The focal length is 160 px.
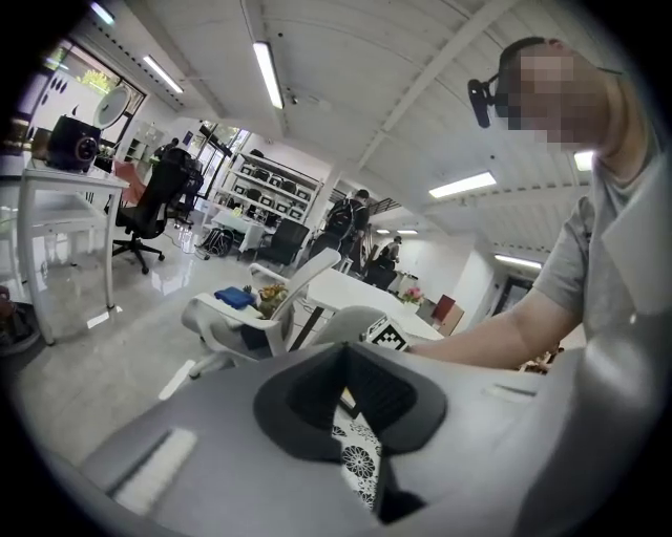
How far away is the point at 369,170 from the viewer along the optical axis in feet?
11.140

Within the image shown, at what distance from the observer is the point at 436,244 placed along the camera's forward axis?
172.54 inches

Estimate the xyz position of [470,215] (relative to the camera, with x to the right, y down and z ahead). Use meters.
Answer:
(2.860, -1.118, 2.790)

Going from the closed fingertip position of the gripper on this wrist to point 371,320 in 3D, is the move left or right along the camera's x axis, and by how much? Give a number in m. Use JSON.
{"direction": "right", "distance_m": 0.083}

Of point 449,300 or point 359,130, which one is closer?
point 359,130

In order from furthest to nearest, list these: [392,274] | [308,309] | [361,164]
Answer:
[361,164] > [392,274] > [308,309]

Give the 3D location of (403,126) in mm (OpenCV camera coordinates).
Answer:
(899, -1984, 1705)

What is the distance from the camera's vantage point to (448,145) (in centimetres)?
159.4

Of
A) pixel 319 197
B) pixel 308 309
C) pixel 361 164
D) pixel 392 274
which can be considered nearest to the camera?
pixel 308 309

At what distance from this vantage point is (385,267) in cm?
253.3

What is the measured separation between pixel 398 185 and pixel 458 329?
415.9 centimetres

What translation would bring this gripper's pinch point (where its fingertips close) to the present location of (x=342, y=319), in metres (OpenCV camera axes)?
(0.000, 0.088, 0.300)

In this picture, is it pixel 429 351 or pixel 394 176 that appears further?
pixel 394 176

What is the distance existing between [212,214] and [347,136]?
130.83 inches

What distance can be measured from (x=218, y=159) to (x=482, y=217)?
9.639 meters

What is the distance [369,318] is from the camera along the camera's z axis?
44.3 centimetres

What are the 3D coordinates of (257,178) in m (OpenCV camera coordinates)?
(-1.611, -1.726, 2.669)

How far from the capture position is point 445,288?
3.600 m

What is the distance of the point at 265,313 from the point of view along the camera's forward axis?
2.337 feet

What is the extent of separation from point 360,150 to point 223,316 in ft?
11.518

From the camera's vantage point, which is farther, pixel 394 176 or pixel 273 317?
pixel 394 176

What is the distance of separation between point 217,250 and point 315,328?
1.890 metres

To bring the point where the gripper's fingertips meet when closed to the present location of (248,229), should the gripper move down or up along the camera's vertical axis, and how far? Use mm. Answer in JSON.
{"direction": "up", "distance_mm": 634}

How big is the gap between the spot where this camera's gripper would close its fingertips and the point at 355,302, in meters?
0.532

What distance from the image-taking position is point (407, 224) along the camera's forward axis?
5060mm

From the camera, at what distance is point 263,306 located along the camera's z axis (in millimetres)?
719

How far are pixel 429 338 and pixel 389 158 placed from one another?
3.175 metres
